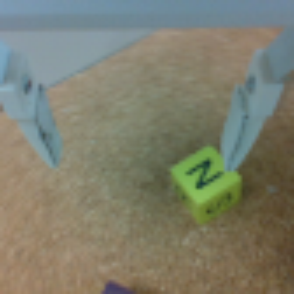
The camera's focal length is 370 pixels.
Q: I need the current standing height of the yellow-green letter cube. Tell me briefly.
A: Its top is 35mm up.
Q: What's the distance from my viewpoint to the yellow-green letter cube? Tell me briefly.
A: Roughly 243mm from the viewpoint.
